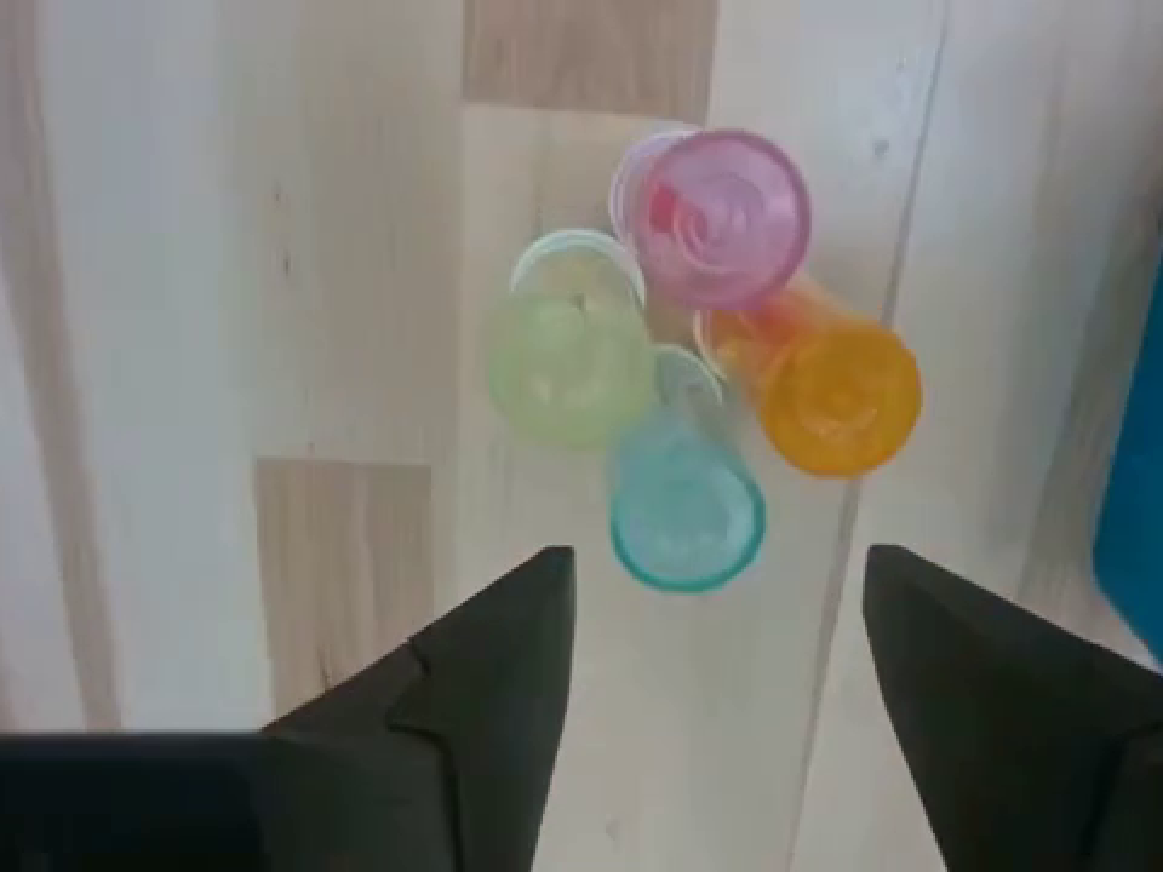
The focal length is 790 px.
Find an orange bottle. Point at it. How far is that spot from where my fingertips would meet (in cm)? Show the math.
Where the fingertips would meet: pixel (726, 576), depth ≈ 10.9 cm
Orange bottle: pixel (825, 366), depth ≈ 10.3 cm
Forward = object depth − fingertip depth = 10.3 − 10.9 = -0.6 cm
Right of the fingertips ≈ 1.2 cm
Down from the fingertips ≈ -2.8 cm
Straight-line distance = √(forward² + right² + down²) = √((-0.6)² + 1.2² + (-2.8)²) = 3.1 cm
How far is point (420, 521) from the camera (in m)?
0.172
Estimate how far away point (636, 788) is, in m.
0.201
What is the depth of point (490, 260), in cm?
15.5
